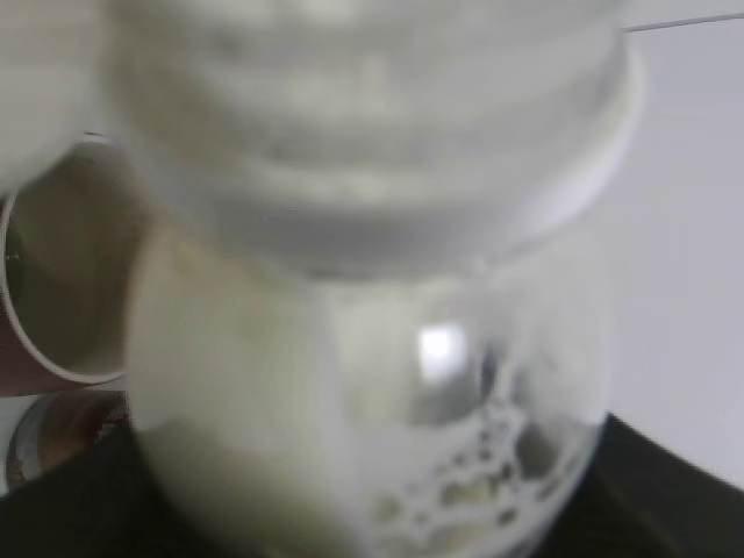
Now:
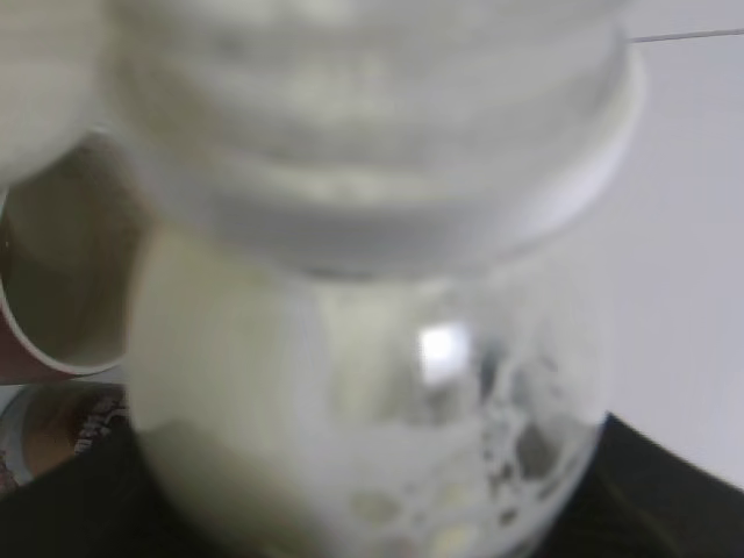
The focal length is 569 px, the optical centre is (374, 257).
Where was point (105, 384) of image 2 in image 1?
[115, 392]
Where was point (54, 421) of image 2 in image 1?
[68, 431]
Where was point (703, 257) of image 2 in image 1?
[716, 244]
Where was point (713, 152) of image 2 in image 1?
[722, 138]
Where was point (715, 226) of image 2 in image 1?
[727, 212]
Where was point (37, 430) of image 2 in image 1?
[52, 441]
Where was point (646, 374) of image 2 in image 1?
[663, 365]
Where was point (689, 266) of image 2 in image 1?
[702, 254]
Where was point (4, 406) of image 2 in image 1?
[19, 417]
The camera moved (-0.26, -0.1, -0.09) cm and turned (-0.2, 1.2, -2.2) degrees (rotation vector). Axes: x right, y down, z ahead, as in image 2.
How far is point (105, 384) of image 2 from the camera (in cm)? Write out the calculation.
In image 1: (115, 392)
Lens distortion: small
Without the rotation = (115, 392) rotated by (0.2, -1.2, 2.2) degrees = (96, 381)
Shift in x = 96 - 105 = -9 px, too small to triangulate
Depth by eye ~ 25.7 cm
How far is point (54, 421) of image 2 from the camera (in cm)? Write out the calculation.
In image 1: (68, 431)
Lens distortion: small
Without the rotation = (68, 431) rotated by (0.2, -1.2, 2.2) degrees = (46, 419)
Shift in x = 46 - 54 = -8 px, too small to triangulate
Depth by eye ~ 22.7 cm
